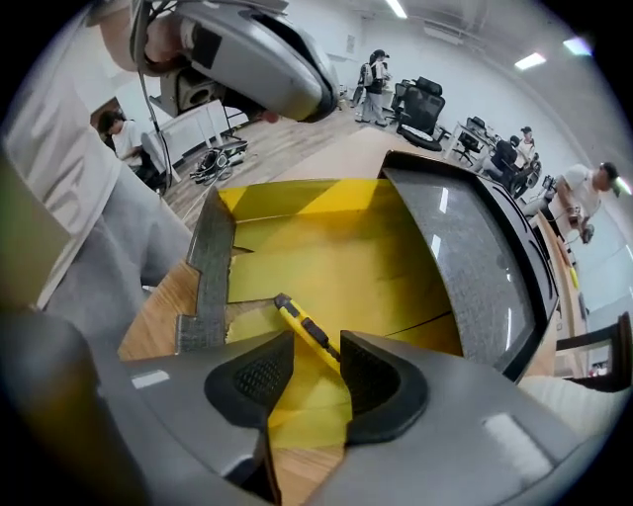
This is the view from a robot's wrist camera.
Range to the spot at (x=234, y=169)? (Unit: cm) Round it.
Roughly 142 centimetres.
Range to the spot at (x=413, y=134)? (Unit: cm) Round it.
Roughly 122 centimetres.
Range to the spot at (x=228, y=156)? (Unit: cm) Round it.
Roughly 143 centimetres.
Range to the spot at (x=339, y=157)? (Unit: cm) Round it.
Roughly 26 centimetres.
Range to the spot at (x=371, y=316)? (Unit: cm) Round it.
Roughly 13 centimetres.
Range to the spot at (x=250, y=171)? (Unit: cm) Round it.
Roughly 141 centimetres.
